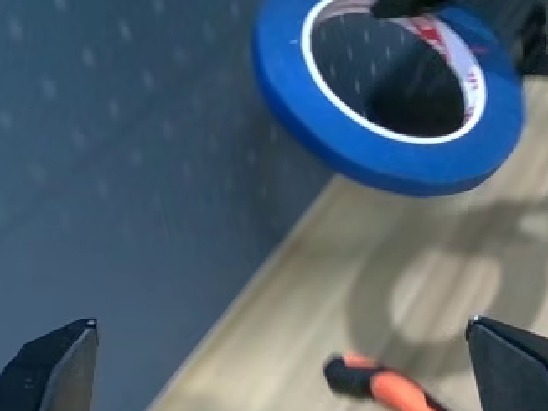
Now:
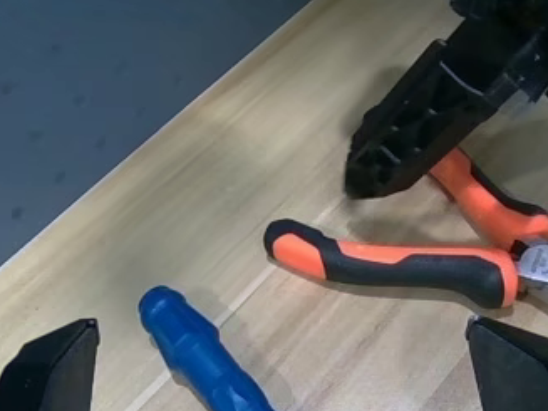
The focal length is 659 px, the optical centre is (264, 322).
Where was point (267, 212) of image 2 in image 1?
out of view
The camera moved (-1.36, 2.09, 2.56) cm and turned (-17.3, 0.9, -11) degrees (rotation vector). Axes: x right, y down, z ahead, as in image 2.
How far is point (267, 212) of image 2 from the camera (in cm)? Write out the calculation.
Same point in image 1: out of view, so can't triangulate
Depth ≈ 28.4 cm
